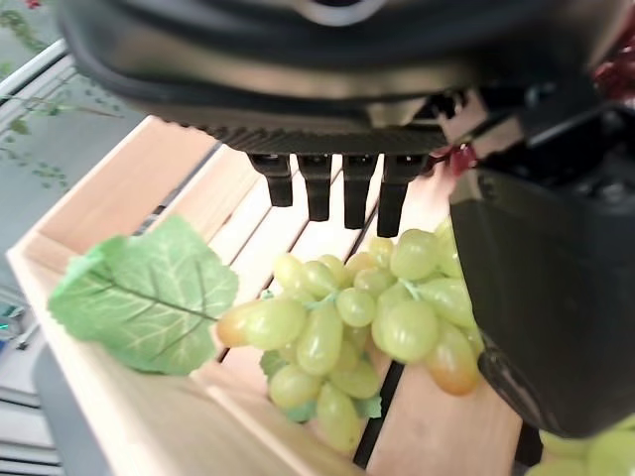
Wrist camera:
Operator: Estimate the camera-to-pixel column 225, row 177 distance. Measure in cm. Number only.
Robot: 31.2
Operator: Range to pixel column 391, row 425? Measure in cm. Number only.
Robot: 14.1
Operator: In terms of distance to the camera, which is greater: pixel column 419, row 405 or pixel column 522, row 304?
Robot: pixel column 419, row 405
